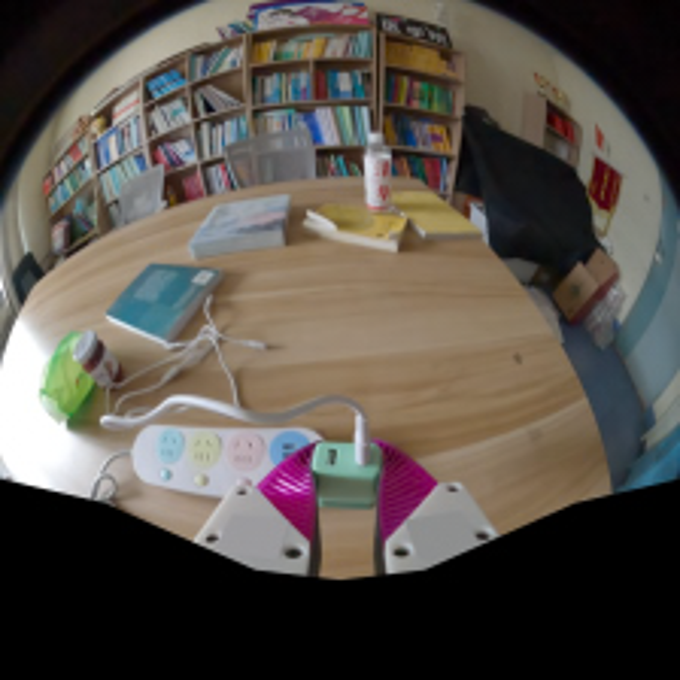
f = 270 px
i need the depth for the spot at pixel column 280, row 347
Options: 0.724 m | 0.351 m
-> 0.351 m
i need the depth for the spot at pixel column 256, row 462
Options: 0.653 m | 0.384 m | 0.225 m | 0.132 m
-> 0.225 m
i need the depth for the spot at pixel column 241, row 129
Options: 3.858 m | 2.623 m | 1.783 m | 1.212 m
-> 1.212 m
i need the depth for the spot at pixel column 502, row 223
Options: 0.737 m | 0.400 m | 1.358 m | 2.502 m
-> 1.358 m
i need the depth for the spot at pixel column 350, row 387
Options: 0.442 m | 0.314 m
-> 0.314 m
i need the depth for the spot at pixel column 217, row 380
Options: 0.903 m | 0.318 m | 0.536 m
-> 0.318 m
